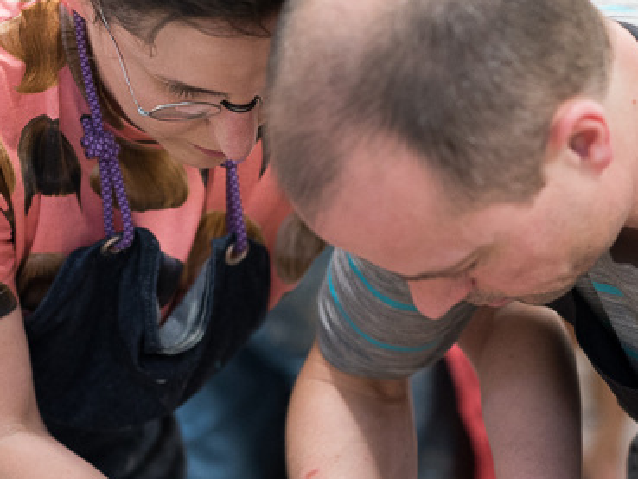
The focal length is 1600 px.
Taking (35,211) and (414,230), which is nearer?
(414,230)

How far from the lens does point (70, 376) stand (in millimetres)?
1364

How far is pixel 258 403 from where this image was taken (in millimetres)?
2047

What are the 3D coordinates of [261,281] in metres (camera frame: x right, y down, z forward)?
(-0.05, 0.04, 1.46)

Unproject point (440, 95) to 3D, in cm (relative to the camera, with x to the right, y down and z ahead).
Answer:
(7, -8, 91)

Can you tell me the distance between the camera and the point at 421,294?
105 centimetres

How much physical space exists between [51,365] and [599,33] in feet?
1.93

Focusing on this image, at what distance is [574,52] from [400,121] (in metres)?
0.12

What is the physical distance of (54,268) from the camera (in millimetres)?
1311

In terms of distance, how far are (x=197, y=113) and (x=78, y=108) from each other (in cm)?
14

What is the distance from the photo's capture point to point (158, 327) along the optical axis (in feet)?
4.52

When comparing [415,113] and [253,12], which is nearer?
[415,113]

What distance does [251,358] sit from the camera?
2.04 metres

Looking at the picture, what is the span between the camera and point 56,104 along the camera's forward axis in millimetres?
1252

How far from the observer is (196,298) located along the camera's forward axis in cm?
140

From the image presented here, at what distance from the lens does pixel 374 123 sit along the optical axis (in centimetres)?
92

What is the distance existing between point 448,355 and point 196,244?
0.73 m

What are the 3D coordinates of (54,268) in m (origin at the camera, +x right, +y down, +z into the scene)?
(-0.22, 0.02, 1.31)

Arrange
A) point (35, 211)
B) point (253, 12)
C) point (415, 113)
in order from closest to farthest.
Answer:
point (415, 113), point (253, 12), point (35, 211)

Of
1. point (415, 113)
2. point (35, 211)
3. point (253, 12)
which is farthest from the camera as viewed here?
point (35, 211)

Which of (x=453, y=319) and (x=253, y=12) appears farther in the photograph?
(x=453, y=319)

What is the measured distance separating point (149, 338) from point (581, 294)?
375mm

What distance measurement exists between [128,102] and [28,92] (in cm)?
8
